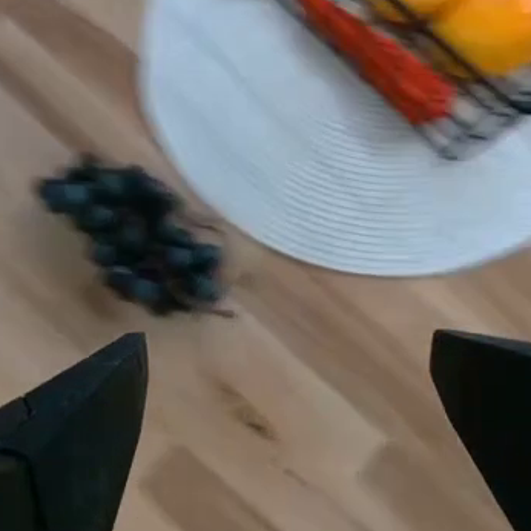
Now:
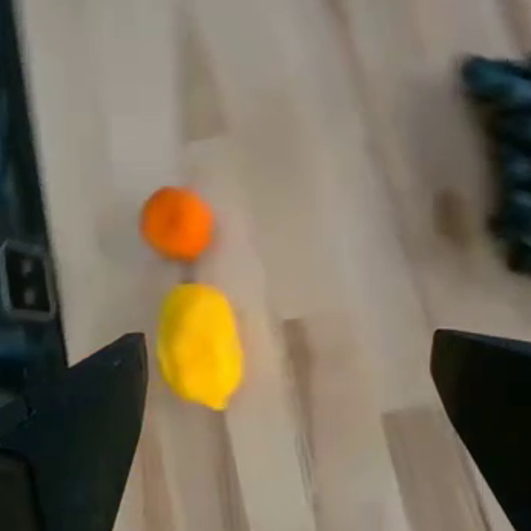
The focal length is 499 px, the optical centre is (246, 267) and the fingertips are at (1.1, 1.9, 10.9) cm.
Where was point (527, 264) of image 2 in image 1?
[167, 307]
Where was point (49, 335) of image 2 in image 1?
out of view
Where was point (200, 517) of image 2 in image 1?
out of view
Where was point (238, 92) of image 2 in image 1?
out of view
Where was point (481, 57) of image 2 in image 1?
[43, 177]
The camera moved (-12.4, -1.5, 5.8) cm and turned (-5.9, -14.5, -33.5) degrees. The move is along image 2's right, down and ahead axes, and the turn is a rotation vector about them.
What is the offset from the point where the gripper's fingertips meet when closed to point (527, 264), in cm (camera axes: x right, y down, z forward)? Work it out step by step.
Match in image 1: (167, 307)
Lens distortion: small
With the camera's turn undone = (167, 307) rotated by (5.9, 14.5, 33.5) degrees = (293, 244)
Parallax in x = 293 − 527 = -234 px
Pixels from centre = 293 − 246 = 47 px
Depth = (focal length × move right − pixels from centre × move ahead) ÷ parallax = (499 × (-12.4) − 47 × 5.8) ÷ (-234) = (-6187.6 − 272.6) ÷ (-234) = -6460.2 ÷ (-234) = 27.6 cm
Right of the camera ≈ 15.7 cm
Down from the camera ≈ -0.1 cm
From the fingertips = (right, down, depth) − fingertips = (15.7, -0.1, 27.6) − (1.1, 1.9, 10.9) = (14.6, -2.0, 16.7) cm
Would the fingertips close on that exact spot? no
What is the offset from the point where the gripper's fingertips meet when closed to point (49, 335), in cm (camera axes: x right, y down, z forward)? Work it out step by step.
Match in image 1: out of view, so can't triangulate
Depth ≈ 29.5 cm
Right of the camera = (x − centre x) × depth ÷ focal length = (49 − 246) × 29.5 ÷ 499 = -11.6 cm
Down from the camera = (y − centre y) × depth ÷ focal length = (335 − 267) × 29.5 ÷ 499 = 4.0 cm
From the fingertips = (right, down, depth) − fingertips = (-11.6, 4.0, 29.5) − (1.1, 1.9, 10.9) = (-12.7, 2.1, 18.6) cm
Would the fingertips close on that exact spot? no
